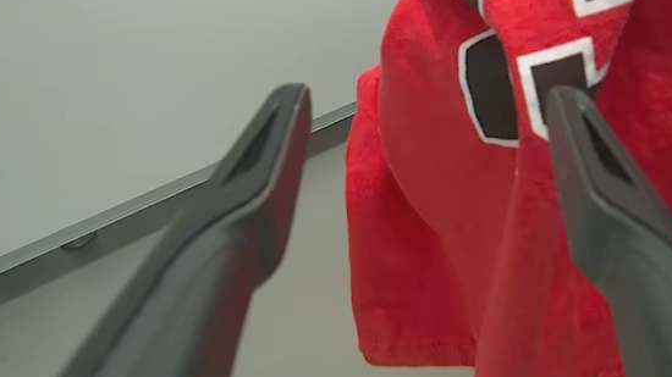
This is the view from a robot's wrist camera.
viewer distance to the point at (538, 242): 132 millimetres
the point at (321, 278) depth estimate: 712 millimetres
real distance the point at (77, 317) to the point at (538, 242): 668 millimetres
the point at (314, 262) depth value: 730 millimetres
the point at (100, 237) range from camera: 788 millimetres
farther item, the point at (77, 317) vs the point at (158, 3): the point at (77, 317)
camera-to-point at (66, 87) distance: 594 millimetres
